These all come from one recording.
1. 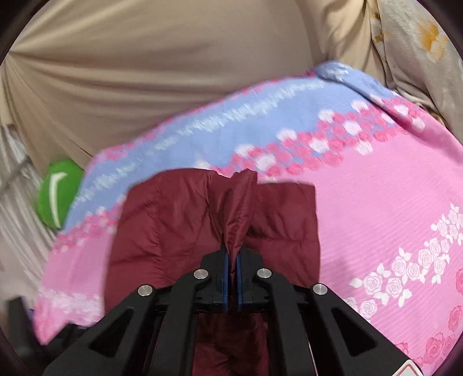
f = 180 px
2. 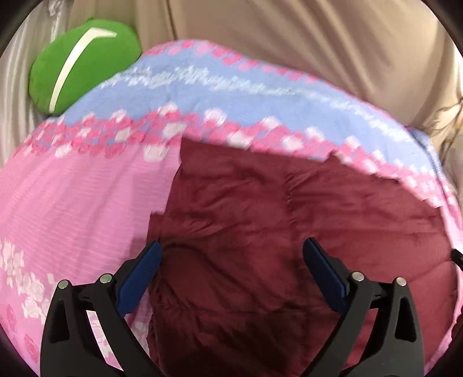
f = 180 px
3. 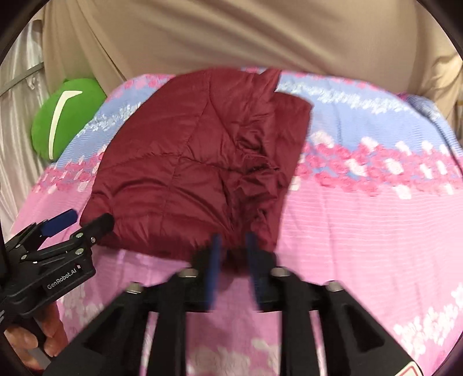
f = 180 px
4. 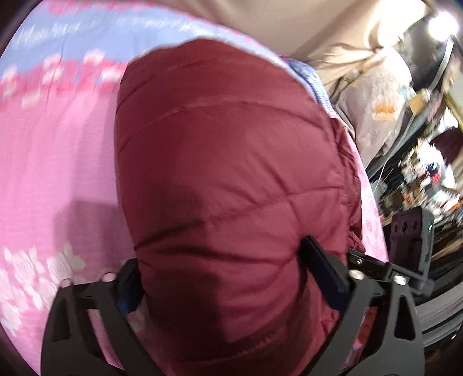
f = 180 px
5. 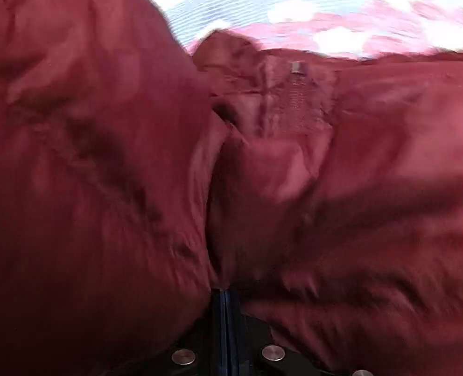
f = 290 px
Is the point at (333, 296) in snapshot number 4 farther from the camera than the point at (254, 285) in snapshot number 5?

no

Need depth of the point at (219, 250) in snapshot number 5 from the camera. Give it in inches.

4.2 inches

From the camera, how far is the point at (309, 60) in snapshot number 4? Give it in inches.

18.4 inches

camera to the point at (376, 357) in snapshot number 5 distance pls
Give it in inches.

2.8 inches

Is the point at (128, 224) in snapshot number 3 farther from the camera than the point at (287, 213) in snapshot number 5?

yes

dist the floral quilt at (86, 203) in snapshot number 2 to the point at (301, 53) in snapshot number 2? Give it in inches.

21.5 inches

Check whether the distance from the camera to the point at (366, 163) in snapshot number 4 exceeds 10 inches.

yes

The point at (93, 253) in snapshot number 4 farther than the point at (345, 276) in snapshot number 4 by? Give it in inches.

1.3 inches

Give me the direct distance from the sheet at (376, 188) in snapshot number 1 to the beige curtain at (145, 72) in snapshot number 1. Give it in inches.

24.1 inches

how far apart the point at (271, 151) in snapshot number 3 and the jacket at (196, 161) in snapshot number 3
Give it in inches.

2.8 inches

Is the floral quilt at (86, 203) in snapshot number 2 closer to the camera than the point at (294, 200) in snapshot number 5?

no

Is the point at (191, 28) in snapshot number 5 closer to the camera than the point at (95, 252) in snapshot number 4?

no

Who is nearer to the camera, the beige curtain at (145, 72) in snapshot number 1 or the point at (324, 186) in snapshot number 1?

the point at (324, 186) in snapshot number 1

